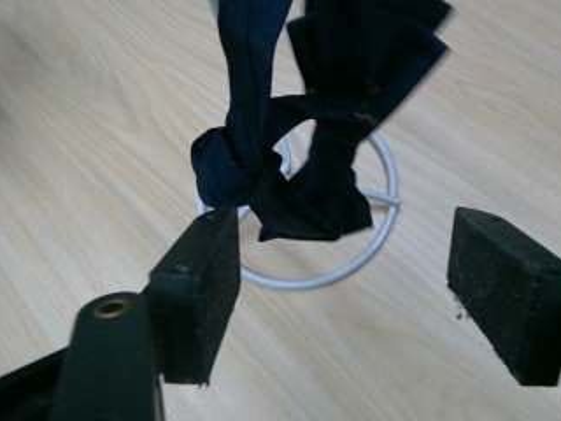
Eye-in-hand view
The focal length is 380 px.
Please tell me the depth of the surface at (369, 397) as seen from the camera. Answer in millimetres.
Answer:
~206 mm
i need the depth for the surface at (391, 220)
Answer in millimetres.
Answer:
~237 mm
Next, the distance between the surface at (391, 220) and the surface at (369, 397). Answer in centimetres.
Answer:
~10.4 cm
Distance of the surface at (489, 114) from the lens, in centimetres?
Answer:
~25.6 cm
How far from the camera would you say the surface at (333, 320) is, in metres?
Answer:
~0.225 m
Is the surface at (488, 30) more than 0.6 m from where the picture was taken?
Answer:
No
